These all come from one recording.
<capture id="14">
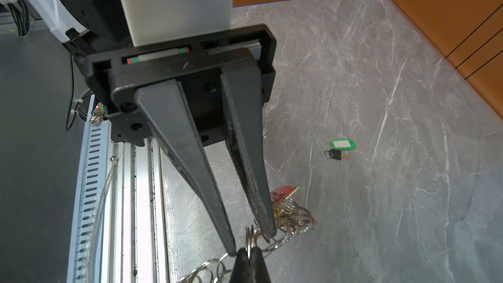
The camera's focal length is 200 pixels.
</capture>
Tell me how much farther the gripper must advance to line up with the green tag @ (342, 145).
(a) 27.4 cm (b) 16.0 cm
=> (a) 27.4 cm
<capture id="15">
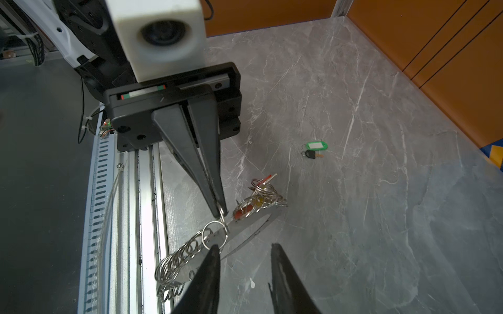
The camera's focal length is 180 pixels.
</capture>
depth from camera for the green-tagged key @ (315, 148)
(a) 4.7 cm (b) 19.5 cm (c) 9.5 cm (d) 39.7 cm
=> (d) 39.7 cm
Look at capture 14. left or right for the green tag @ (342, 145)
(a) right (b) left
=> (a) right
